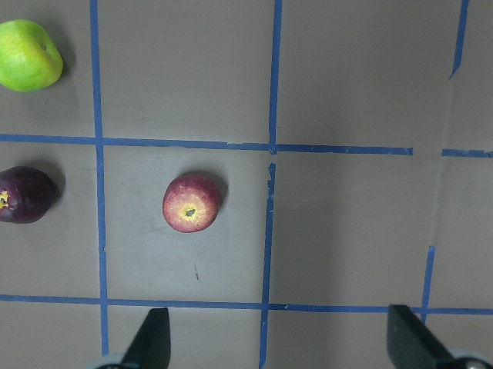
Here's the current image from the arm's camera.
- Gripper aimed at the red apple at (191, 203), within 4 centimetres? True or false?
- false
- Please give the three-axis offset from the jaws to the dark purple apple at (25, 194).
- 29.1 centimetres to the left, 1.5 centimetres up, 28.1 centimetres forward
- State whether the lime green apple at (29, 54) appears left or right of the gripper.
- left
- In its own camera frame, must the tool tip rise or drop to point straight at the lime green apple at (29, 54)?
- up
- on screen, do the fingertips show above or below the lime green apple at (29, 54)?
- below
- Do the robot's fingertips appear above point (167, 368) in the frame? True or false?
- true
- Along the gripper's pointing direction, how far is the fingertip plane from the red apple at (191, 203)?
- roughly 28.6 centimetres
